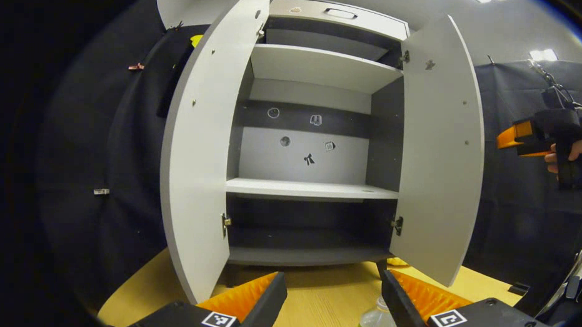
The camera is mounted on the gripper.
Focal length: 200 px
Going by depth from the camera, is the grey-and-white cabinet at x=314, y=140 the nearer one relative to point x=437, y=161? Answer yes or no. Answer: No.
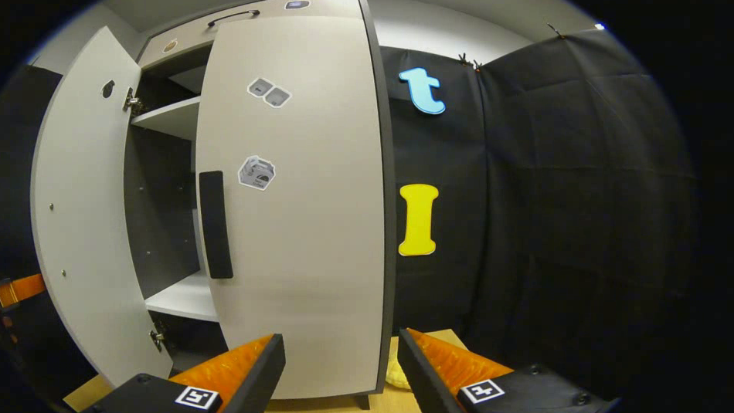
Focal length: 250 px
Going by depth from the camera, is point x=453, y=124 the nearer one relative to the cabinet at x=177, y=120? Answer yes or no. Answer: No.
